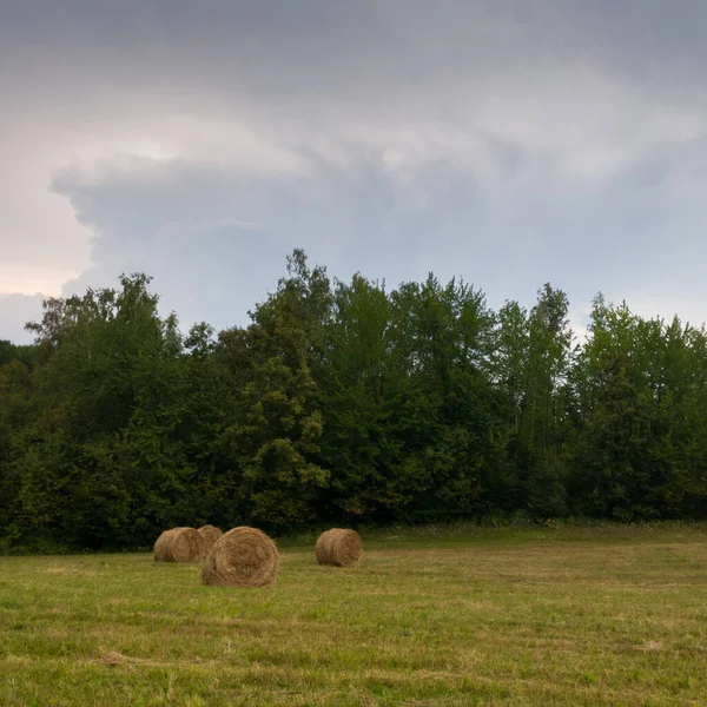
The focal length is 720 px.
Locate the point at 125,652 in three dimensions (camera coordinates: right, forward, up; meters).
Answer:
(-2.80, 8.84, -3.67)

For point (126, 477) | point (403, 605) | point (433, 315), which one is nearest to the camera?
point (403, 605)

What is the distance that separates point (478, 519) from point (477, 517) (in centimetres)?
14

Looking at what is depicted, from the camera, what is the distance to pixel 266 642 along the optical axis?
9539 mm

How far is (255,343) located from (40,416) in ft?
51.2

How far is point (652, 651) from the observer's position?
959cm

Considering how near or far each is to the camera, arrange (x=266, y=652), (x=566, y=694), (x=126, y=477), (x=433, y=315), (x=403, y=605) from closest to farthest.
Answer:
1. (x=566, y=694)
2. (x=266, y=652)
3. (x=403, y=605)
4. (x=126, y=477)
5. (x=433, y=315)

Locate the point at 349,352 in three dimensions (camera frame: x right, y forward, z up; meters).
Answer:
(-0.27, 47.06, 0.04)

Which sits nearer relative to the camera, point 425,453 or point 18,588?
point 18,588

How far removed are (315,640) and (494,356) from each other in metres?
41.4

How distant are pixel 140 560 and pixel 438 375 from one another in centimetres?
2572

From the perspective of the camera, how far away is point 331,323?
51.2 metres

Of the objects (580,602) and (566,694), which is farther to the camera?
(580,602)

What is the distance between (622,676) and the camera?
26.6 feet

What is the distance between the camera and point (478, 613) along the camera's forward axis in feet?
41.6

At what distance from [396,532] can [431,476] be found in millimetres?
4429

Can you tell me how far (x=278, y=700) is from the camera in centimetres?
689

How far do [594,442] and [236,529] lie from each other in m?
31.8

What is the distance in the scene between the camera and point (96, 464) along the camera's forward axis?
42.7 meters

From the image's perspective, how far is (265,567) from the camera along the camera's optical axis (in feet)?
59.3

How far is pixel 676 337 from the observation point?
168ft

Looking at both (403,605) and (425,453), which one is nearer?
(403,605)

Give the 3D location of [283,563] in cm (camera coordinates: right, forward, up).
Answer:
(-251, 2578, -754)
